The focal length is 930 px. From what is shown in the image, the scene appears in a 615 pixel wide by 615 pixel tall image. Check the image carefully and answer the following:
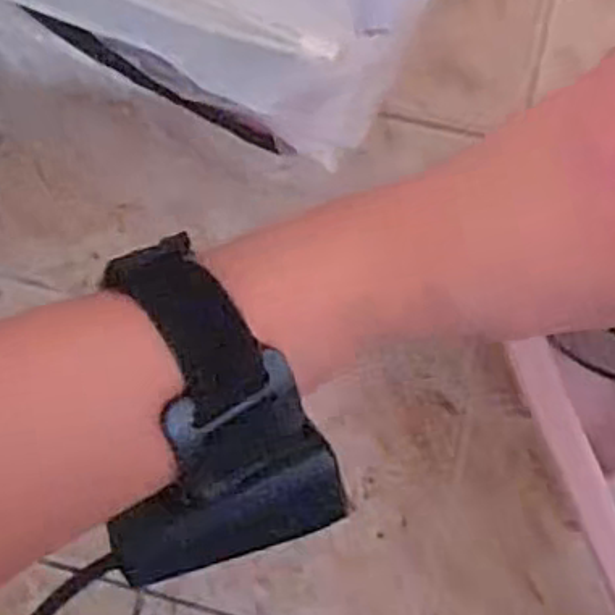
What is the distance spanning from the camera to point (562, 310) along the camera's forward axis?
24.2 cm

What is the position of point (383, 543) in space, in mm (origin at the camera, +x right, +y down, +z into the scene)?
(39, 128, 550)

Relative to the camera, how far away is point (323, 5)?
0.293 meters

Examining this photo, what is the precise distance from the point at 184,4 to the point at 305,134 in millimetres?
78

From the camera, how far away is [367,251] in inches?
9.55

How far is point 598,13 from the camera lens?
56.3 centimetres

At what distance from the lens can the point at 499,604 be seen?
55.8cm

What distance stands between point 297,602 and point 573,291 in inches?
13.87

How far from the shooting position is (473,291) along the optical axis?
244 millimetres

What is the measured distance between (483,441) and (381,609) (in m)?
0.108

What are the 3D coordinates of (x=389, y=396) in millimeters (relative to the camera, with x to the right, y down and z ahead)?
(43, 48, 547)

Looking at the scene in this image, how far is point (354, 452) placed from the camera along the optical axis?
0.545m

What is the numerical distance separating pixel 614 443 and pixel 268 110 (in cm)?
26.5

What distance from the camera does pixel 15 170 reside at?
0.524m

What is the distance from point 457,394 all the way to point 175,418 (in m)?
0.348

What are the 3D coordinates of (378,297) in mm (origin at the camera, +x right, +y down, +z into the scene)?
(17, -3, 243)

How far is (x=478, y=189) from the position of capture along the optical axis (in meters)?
0.243
